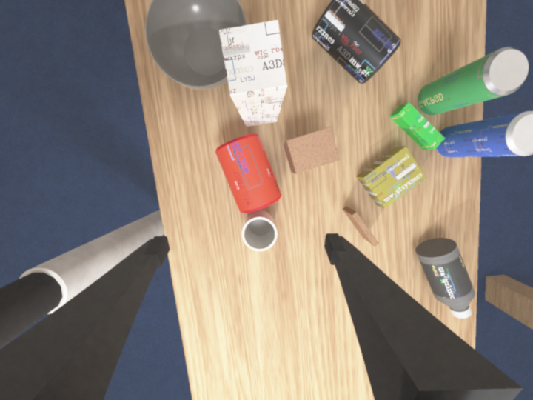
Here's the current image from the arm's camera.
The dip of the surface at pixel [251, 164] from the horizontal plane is 17°.
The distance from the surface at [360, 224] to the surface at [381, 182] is 78 millimeters.
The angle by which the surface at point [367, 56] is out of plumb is 54°.
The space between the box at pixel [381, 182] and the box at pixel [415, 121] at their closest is 29 millimeters.
